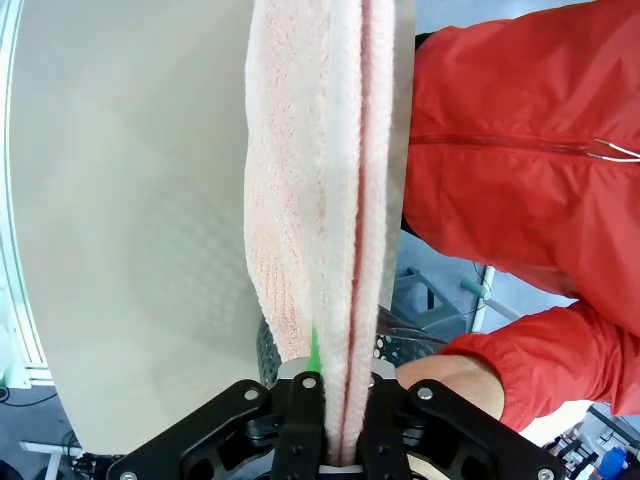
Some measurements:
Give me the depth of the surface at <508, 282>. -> 2.052 meters
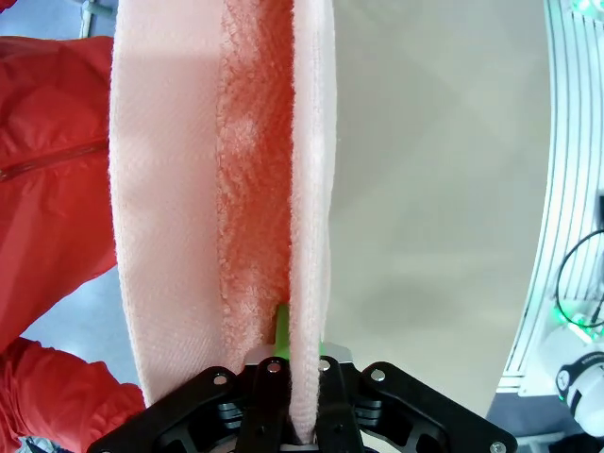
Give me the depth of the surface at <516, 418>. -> 1.539 meters
